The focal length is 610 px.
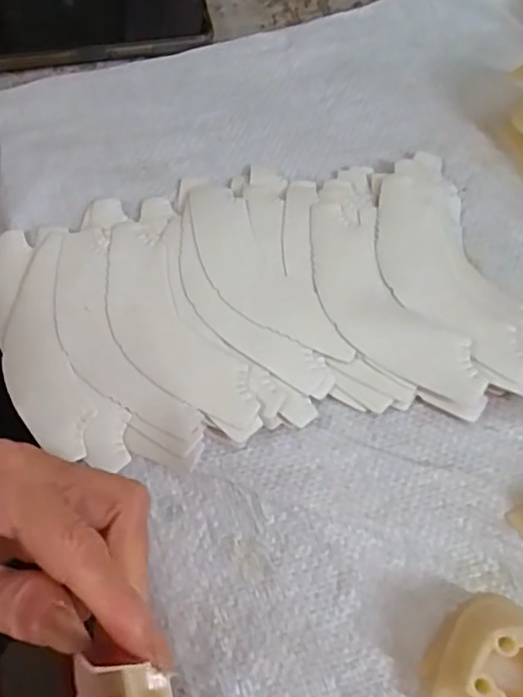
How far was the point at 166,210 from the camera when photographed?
31.3 cm

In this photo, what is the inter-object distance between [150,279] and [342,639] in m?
0.174

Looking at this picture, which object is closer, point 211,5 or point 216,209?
point 216,209

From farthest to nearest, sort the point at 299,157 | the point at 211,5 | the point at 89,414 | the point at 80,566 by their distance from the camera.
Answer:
the point at 211,5
the point at 299,157
the point at 89,414
the point at 80,566

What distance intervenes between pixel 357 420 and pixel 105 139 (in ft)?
0.658

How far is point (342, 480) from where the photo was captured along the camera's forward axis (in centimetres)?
27.9

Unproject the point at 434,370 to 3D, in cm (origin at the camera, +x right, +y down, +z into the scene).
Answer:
(7.3, 0.9, 29.3)

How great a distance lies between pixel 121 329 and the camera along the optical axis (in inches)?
10.94

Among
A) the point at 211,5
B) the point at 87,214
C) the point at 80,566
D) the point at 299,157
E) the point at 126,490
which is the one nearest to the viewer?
the point at 80,566

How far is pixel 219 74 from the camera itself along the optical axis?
1.190ft

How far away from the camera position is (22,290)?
0.285 metres

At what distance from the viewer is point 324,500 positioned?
0.896 feet

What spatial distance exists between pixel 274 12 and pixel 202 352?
251 mm

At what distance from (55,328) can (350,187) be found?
0.172 metres

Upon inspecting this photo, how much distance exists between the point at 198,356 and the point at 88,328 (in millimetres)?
54

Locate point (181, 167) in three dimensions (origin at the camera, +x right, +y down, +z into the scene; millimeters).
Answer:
(-47, -100, 332)

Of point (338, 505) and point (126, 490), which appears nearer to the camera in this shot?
point (126, 490)

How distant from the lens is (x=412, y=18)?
0.407 metres

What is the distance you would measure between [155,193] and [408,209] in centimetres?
13.1

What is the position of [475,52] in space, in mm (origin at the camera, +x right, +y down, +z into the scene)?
(125, -183, 406)

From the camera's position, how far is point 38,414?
256 millimetres

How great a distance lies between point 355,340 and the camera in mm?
295

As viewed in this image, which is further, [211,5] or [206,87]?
[211,5]
